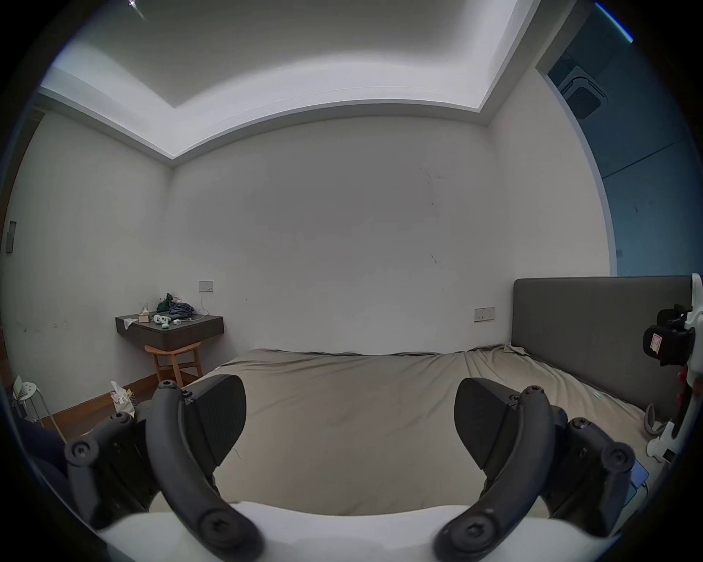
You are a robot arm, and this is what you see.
Query: Check if the point at (424,344) is closer to camera than the point at (383,382). Reply YES or NO.
Result: NO
Query: Give me the depth of the point at (522,237).
Result: 1147 mm
Query: What depth does the camera see the point at (338,371) at?
Result: 1096 mm
Query: Is the point at (508,393) less than 49 mm out from the lens? Reply YES or NO.
Result: NO
Query: I want to know how far the point at (372,287) is from the camera.
Result: 1363 mm
Query: How far does the camera sit from the point at (284,345)?
Result: 1432 mm
